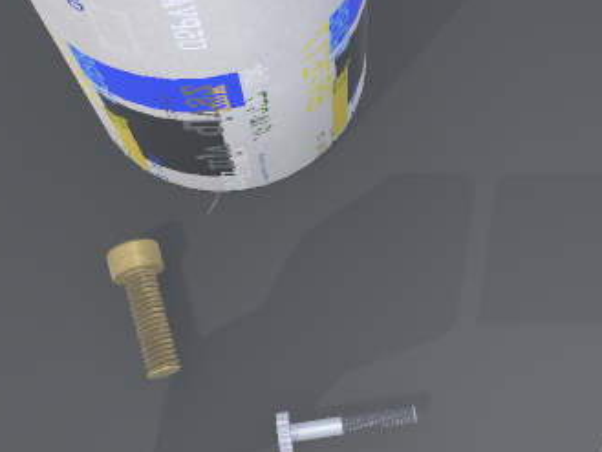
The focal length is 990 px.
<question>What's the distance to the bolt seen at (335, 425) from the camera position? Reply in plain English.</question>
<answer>Somewhere near 16.9 cm.</answer>
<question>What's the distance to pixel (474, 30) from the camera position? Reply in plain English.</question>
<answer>Somewhere near 19.5 cm.</answer>
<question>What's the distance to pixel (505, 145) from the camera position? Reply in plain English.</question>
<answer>Somewhere near 18.7 cm.</answer>
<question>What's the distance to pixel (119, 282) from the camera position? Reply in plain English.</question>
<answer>Somewhere near 18.0 cm.</answer>
